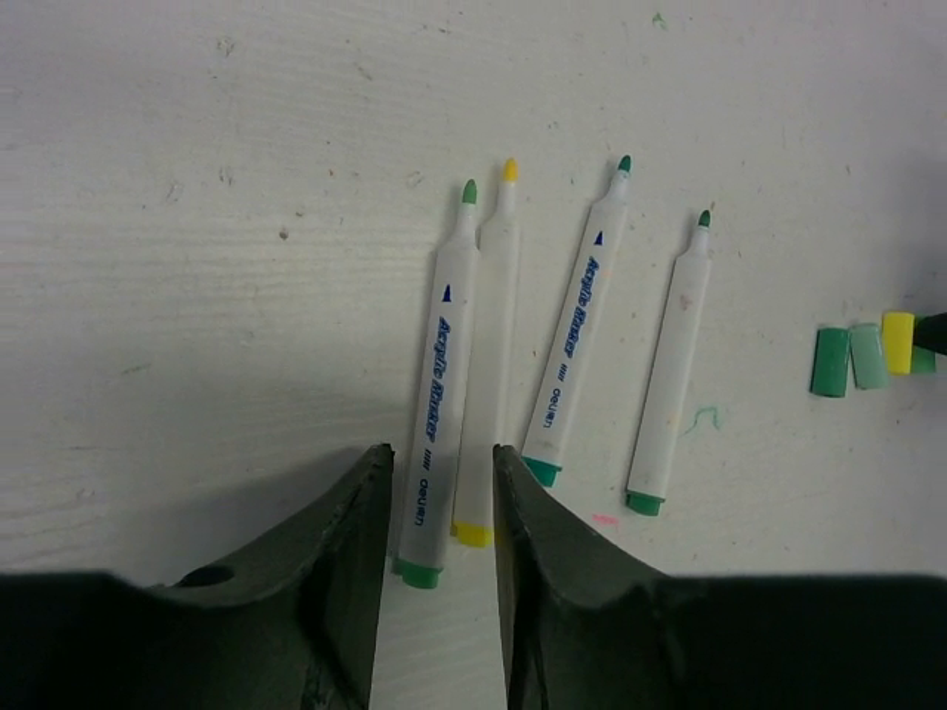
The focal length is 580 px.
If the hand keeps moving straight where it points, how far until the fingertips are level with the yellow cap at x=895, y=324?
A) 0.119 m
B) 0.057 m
A) 0.119 m
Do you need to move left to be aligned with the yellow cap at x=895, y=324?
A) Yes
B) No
B) No
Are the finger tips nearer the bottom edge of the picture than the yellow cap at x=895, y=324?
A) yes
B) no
A) yes
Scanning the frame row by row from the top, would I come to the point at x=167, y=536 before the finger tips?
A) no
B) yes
A) no
